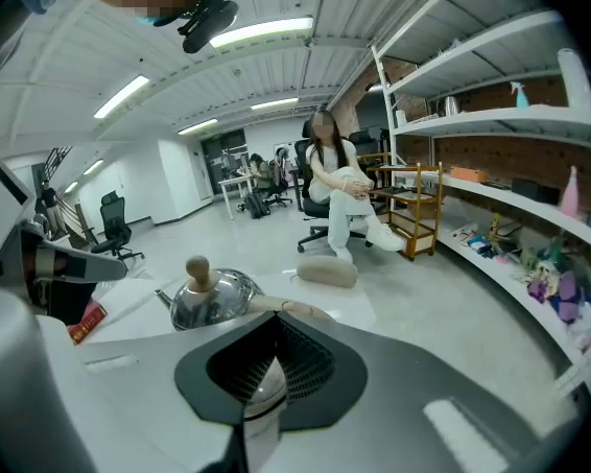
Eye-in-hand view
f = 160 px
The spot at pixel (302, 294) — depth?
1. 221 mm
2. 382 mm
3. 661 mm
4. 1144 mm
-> 2. 382 mm
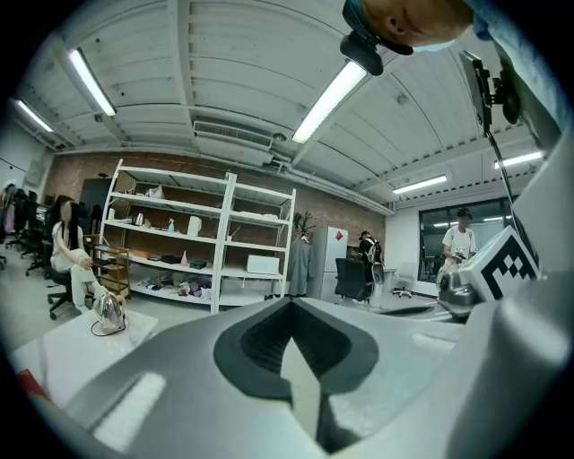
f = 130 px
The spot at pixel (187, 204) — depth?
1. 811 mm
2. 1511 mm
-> 2. 1511 mm
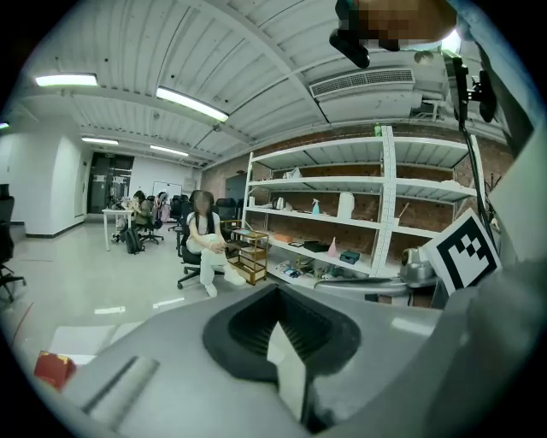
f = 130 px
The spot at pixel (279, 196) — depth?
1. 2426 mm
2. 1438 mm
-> 1. 2426 mm
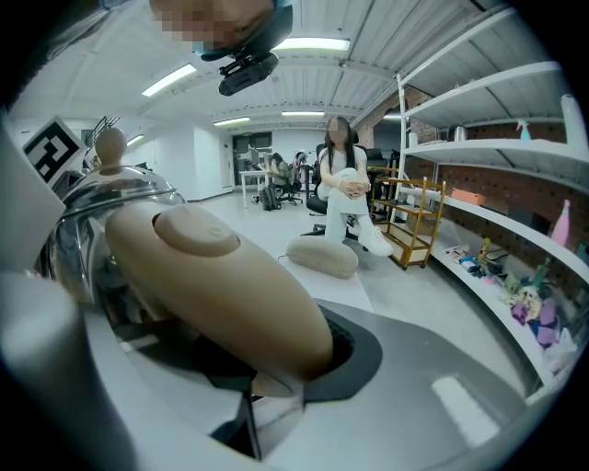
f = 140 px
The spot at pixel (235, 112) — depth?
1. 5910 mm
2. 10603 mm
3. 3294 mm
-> 3. 3294 mm
